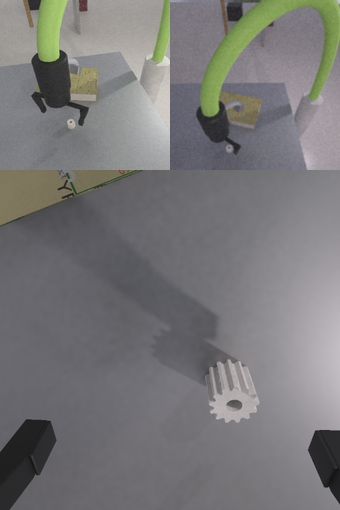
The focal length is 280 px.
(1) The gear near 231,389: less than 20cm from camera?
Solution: Yes
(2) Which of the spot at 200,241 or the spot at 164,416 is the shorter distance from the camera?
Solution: For the spot at 200,241 versus the spot at 164,416, closer to the camera is the spot at 200,241.
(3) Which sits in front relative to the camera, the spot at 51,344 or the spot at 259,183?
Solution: Of the spot at 51,344 and the spot at 259,183, the lower depth value goes to the spot at 259,183.
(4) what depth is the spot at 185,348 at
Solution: Seen from the camera, the spot at 185,348 lies at a depth of 12.8cm.
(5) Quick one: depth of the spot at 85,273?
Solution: The camera is separated from the spot at 85,273 by 11.0cm.
